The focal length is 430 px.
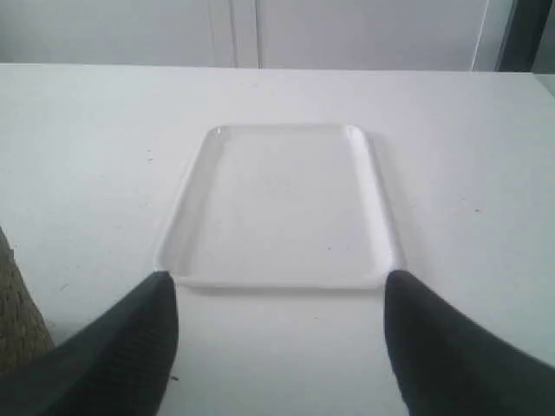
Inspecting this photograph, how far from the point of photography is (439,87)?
2.102ft

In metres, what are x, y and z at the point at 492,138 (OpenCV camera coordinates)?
(0.258, -0.062, 0.513)

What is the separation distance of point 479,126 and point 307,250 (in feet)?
1.012

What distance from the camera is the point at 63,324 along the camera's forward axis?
1.041 feet

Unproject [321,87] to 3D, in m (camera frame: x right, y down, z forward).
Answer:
(0.070, -0.160, 0.666)

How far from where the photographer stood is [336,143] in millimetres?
521

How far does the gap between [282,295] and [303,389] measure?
0.076 metres

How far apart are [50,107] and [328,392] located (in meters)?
0.583

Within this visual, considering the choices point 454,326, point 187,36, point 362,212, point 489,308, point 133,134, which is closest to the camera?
point 454,326

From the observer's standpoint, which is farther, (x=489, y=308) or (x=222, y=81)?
(x=222, y=81)

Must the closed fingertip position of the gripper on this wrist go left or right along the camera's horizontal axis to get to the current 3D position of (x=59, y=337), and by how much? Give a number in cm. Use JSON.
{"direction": "left", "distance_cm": 15.6}

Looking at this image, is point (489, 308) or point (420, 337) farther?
point (489, 308)

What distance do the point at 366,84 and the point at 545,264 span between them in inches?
15.68

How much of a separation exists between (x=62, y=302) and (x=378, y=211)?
28.3 cm

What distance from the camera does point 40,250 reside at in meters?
0.385

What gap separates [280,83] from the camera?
686mm

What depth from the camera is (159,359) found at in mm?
100

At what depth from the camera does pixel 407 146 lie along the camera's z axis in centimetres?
50.7

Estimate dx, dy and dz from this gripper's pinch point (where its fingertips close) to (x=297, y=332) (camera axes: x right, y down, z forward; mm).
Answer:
(13, 67, 183)

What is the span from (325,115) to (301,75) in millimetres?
156

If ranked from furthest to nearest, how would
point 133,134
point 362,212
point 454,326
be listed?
point 133,134 > point 362,212 > point 454,326

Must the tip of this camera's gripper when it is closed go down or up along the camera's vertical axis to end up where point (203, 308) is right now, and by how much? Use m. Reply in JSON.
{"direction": "down", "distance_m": 0.056}

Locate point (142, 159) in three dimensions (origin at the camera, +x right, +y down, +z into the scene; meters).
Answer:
(-0.158, -0.036, 0.508)

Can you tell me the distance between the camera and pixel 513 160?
1.544 ft

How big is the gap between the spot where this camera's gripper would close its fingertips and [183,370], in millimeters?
194

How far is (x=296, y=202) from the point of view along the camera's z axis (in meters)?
0.429
